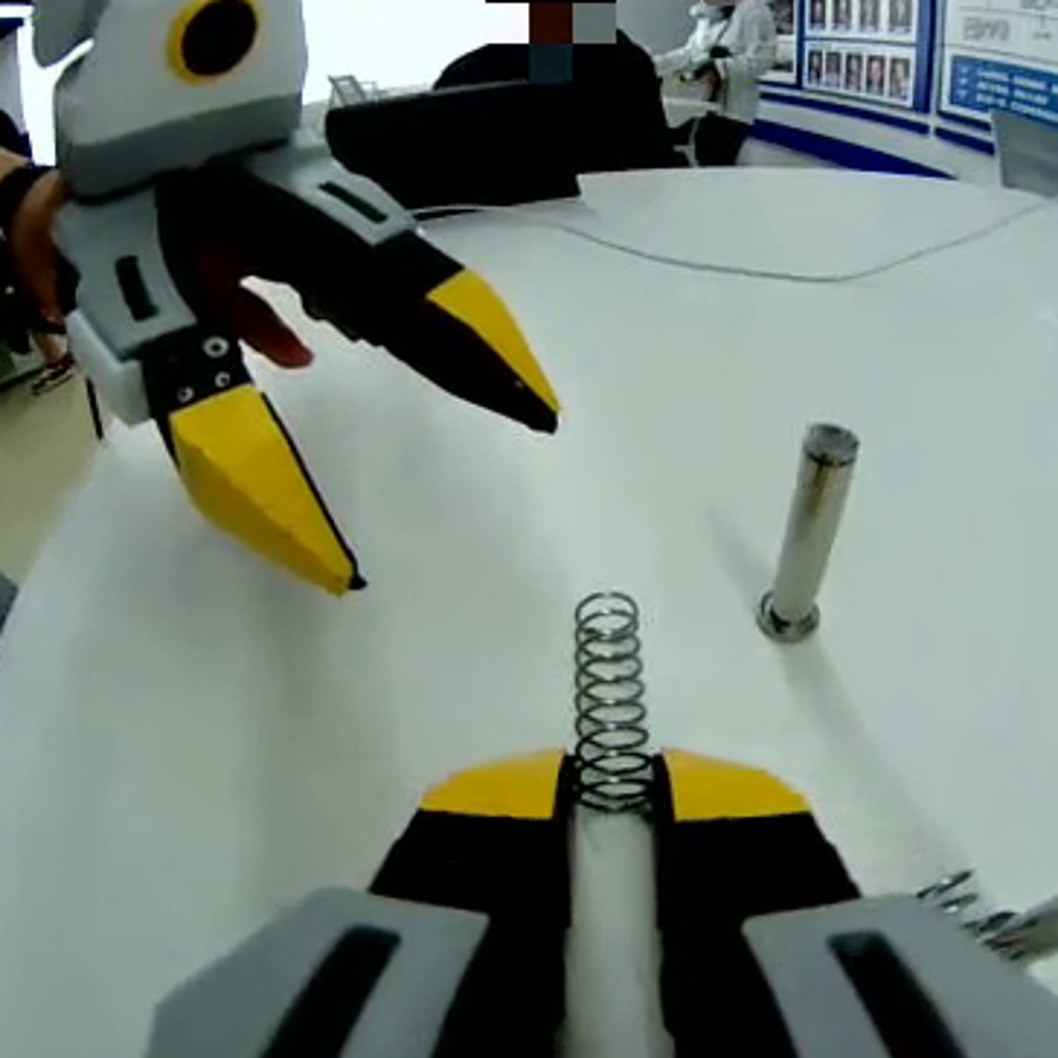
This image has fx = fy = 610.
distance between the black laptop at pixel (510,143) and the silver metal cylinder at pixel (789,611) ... 49.2 cm
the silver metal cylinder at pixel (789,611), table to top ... 5.8 cm
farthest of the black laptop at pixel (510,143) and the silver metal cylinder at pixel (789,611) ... the black laptop
